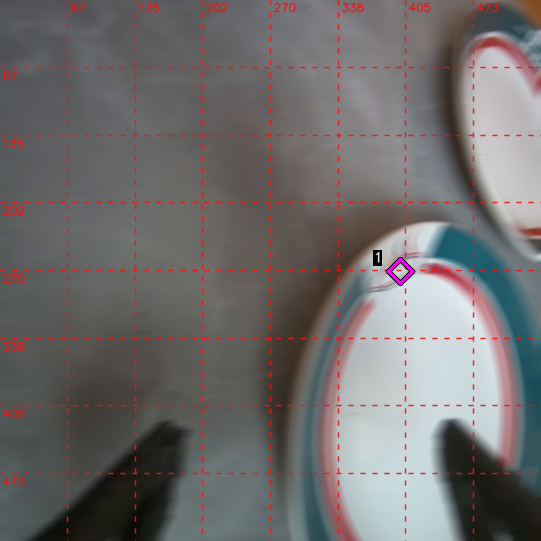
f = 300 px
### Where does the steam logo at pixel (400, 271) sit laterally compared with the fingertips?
right by 53 mm

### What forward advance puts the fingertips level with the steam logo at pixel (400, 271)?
89 mm

